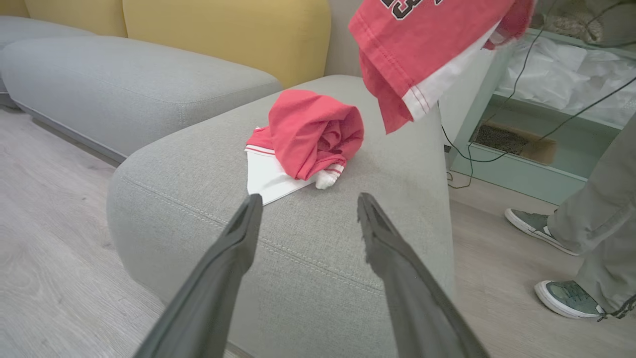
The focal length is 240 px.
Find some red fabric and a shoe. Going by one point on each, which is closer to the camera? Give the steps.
Red fabric: pixel (312, 134), depth ≈ 33.4 cm
Shoe: pixel (564, 297), depth ≈ 62.0 cm
Depths: 33.4 < 62.0
Closer: red fabric
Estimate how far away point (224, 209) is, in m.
0.325
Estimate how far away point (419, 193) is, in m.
0.393
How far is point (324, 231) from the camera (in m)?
0.311
